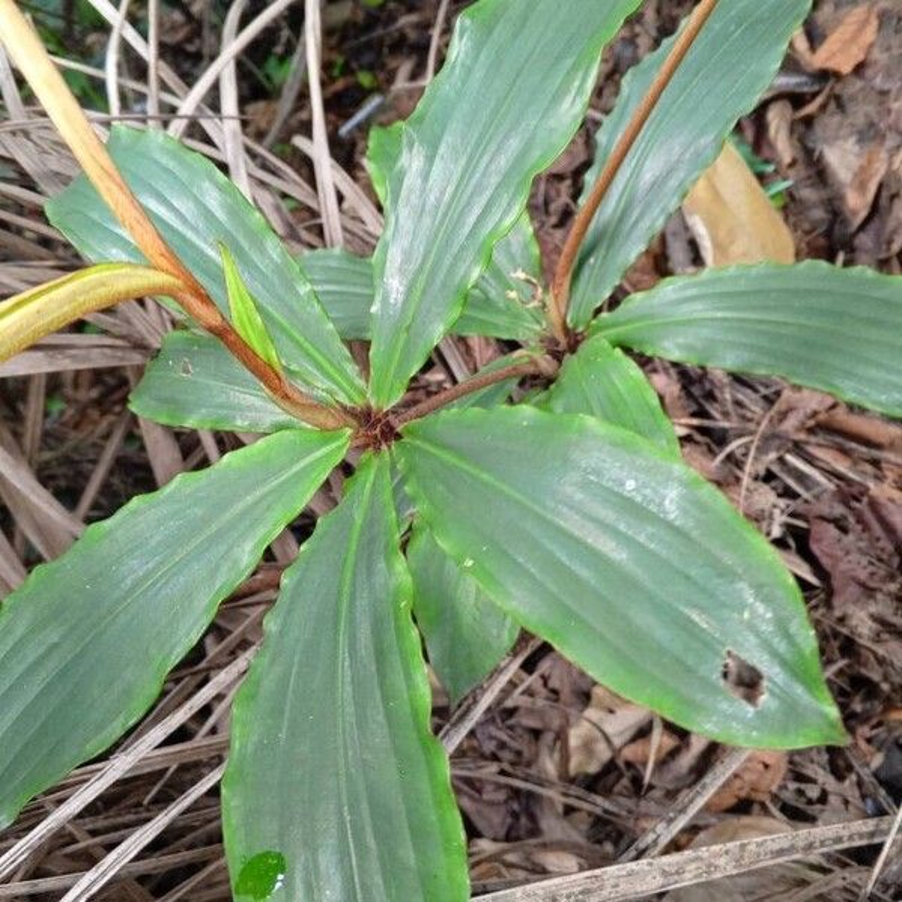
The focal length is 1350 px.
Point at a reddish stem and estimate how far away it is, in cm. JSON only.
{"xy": [477, 385], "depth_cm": 59.4}
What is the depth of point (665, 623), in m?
0.443
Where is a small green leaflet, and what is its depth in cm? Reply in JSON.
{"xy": [247, 311], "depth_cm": 45.6}
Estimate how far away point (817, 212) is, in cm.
80.0
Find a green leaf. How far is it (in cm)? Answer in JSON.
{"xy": [624, 567], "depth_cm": 45.3}
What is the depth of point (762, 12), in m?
0.604
